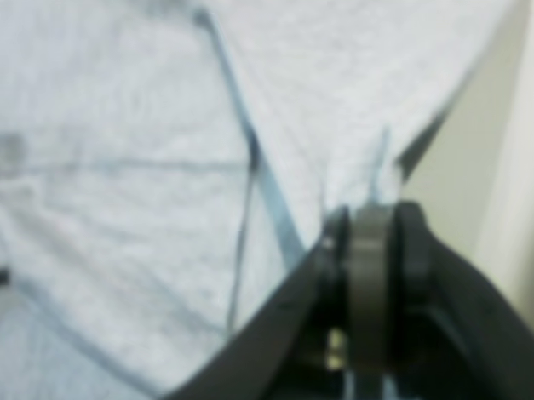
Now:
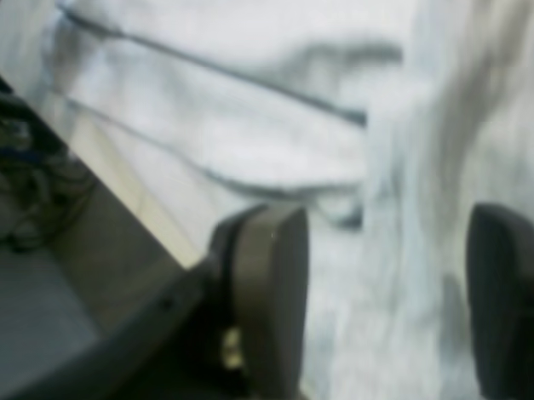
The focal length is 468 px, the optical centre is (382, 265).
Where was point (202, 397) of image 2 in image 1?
on the gripper
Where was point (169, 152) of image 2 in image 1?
out of view
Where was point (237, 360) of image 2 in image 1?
on the gripper
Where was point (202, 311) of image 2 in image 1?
on the gripper
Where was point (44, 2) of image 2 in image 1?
out of view
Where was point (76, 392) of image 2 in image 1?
on the gripper
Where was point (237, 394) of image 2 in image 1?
on the gripper
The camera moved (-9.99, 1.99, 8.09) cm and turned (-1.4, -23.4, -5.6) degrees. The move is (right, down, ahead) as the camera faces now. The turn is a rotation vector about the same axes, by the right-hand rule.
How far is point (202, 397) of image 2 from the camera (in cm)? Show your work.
Match in image 1: it moves with the camera, so can't triangulate
Estimated depth ~ 8.3 cm
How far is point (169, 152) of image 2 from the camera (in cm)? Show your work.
Match in image 1: out of view, so can't triangulate
Estimated depth ~ 29.8 cm
